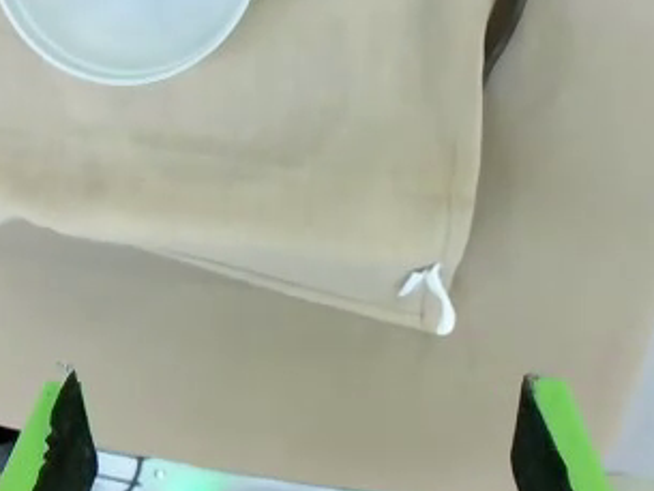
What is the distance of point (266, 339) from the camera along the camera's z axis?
0.41 m

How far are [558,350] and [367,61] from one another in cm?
18.6

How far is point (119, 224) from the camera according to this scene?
35.7 cm

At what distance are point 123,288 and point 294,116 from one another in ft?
0.44

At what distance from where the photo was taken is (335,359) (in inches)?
16.24

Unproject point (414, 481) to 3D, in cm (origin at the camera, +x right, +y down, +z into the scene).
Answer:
(5.2, 13.8, 44.2)

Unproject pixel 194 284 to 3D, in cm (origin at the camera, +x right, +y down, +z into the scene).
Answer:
(-6.9, 2.0, 40.1)

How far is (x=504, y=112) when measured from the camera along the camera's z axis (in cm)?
35.8

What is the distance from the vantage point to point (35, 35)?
0.974 ft

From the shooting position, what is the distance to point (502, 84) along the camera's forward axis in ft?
1.16

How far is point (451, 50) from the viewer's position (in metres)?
0.33

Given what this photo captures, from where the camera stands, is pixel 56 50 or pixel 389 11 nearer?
pixel 56 50

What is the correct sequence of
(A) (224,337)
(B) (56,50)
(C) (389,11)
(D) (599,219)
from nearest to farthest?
(B) (56,50), (C) (389,11), (D) (599,219), (A) (224,337)

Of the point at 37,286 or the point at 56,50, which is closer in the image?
the point at 56,50

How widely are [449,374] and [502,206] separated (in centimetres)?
9.7

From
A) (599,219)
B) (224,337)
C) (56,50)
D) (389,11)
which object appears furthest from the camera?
(224,337)

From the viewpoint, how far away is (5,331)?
1.376 feet

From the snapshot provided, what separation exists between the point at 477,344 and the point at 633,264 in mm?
92

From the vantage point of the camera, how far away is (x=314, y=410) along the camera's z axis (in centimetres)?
42.6

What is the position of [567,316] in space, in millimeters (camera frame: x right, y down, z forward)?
(126, 38, 397)

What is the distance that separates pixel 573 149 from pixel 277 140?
0.467 ft

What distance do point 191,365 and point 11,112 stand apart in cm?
16.5

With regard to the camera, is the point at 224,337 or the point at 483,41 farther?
the point at 224,337
